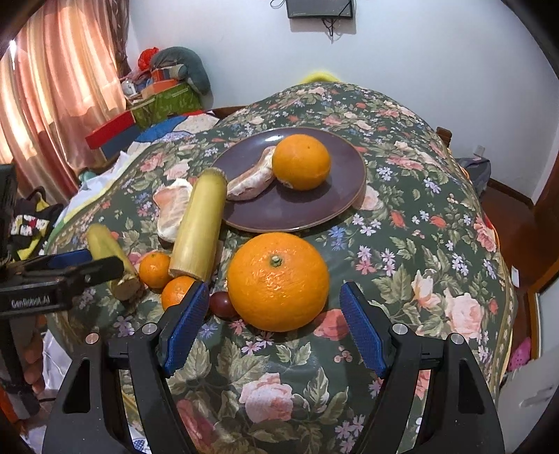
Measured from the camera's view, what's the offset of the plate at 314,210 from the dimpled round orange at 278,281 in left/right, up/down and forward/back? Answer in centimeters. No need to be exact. right by 4 cm, up by 5 cm, forward by 10 cm
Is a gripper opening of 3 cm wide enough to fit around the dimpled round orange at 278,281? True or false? false
